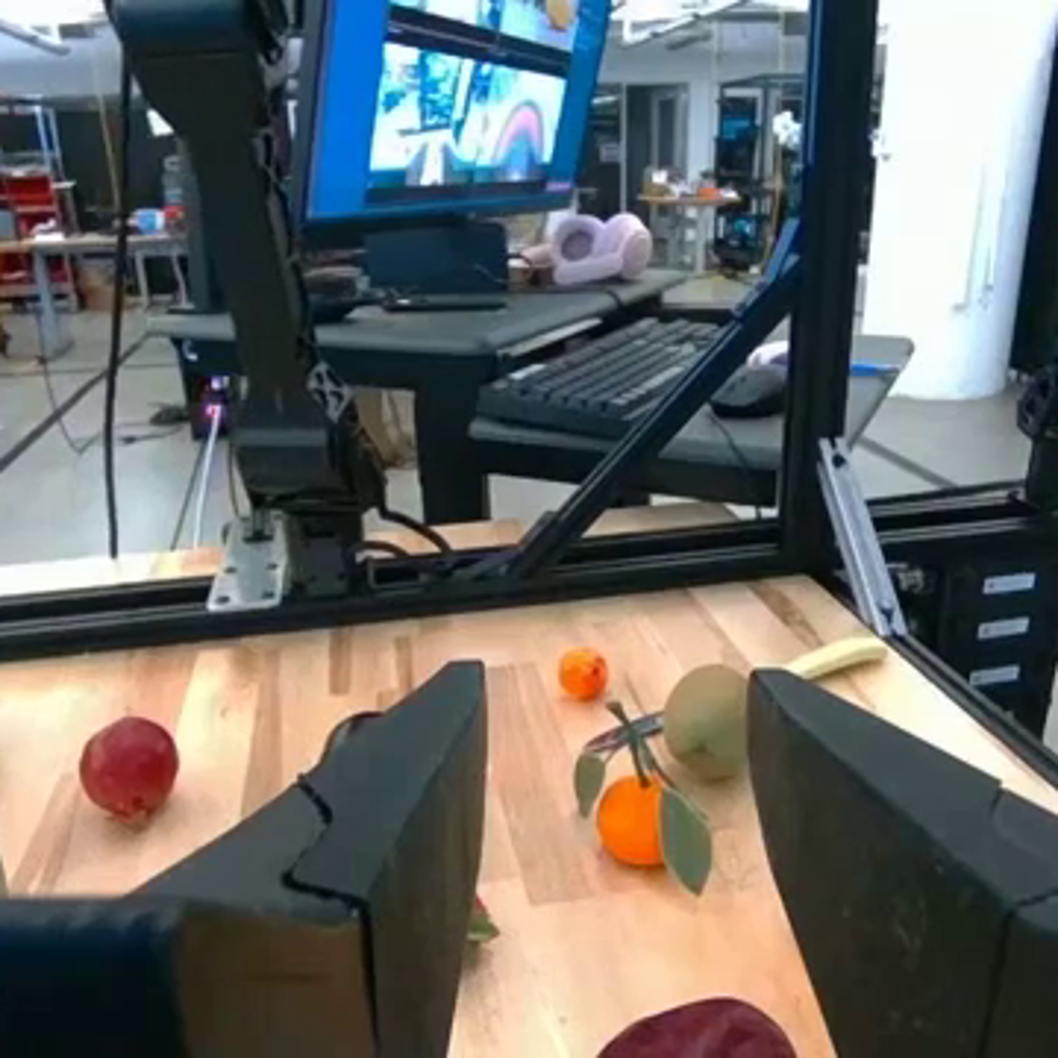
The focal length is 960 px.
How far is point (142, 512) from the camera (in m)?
3.36
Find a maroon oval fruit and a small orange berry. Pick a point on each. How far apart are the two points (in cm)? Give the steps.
Maroon oval fruit: pixel (127, 762), depth ≈ 47.0 cm
Small orange berry: pixel (586, 665), depth ≈ 57.1 cm
Offset in the image plane ≈ 23.5 cm
Depth offset = 57.1 - 47.0 = 10.1 cm
Distance = √(offset in the image plane² + depth offset²) = √(23.5² + 10.1²) = 25.6 cm
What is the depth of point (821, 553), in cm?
72.7
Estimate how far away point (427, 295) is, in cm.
116.9
